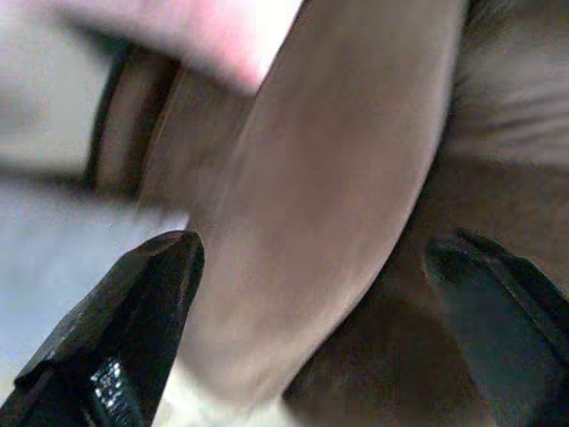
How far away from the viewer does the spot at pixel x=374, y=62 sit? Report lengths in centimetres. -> about 36.3 cm
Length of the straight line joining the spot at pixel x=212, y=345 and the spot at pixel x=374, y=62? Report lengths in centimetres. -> about 35.5 cm
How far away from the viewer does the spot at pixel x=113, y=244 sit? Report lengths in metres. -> about 0.346 m
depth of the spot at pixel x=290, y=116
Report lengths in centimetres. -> about 33.8 cm
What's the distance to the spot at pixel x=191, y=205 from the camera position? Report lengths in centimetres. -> about 37.0 cm
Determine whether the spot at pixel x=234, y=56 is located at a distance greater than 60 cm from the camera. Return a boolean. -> false
